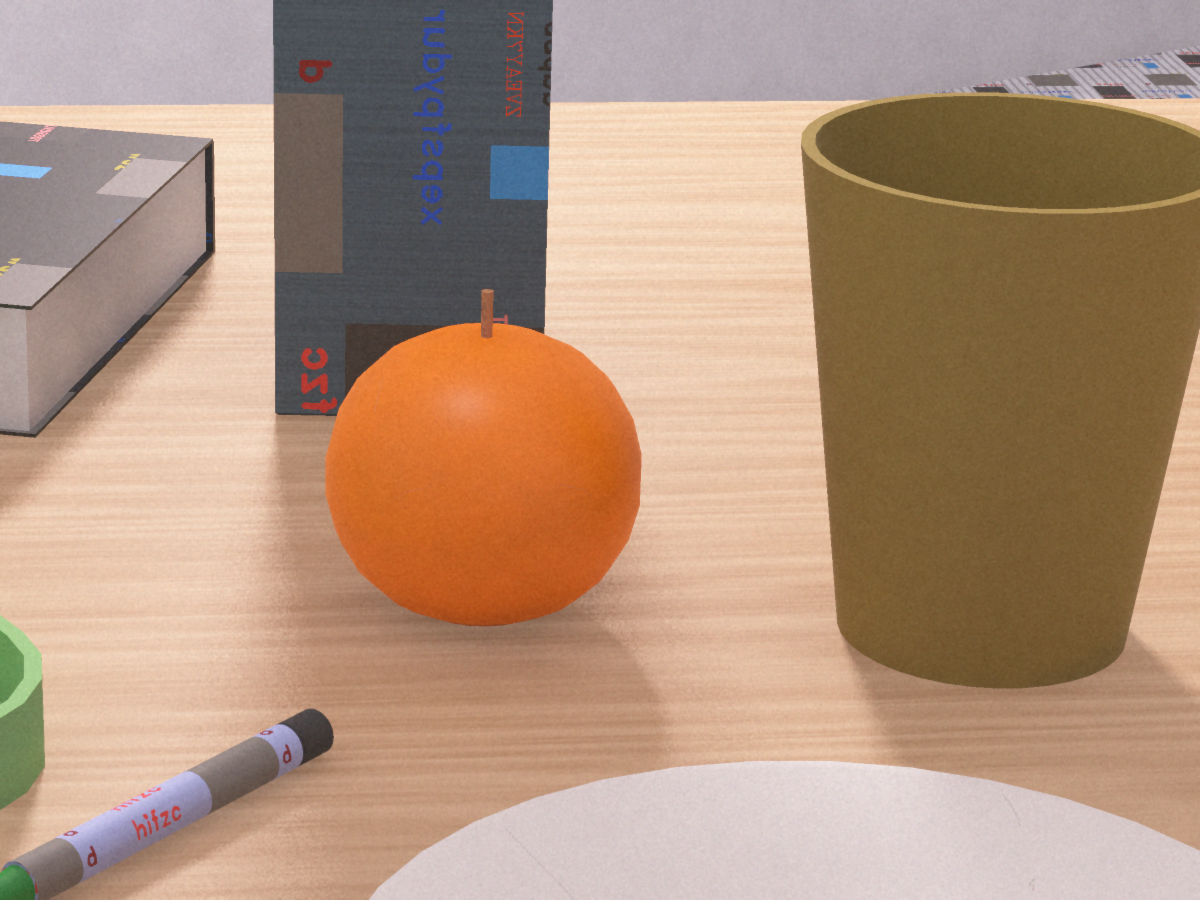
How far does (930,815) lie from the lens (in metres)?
0.62

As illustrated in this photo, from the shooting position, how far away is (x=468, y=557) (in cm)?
69.7

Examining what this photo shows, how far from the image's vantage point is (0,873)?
603 millimetres

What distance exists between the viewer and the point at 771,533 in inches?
30.82

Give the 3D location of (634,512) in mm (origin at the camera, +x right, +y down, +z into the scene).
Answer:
(7, 13, 720)

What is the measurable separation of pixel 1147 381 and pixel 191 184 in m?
0.35

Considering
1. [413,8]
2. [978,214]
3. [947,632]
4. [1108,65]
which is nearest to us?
[978,214]

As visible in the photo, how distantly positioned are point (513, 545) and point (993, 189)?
13.7 centimetres

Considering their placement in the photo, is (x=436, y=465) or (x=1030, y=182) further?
(x=1030, y=182)

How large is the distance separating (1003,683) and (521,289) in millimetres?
187

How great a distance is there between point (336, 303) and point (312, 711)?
0.19 meters

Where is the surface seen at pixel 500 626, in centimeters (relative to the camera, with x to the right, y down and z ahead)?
(-2.2, 3.8, 72.9)

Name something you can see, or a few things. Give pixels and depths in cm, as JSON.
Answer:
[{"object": "cup", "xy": [998, 371], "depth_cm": 67.2}]

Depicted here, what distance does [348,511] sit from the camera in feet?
2.33

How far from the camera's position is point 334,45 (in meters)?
0.81

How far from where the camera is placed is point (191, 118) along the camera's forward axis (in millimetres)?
1098

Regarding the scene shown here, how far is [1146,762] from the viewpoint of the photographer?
2.220ft

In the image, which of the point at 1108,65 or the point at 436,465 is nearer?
the point at 436,465
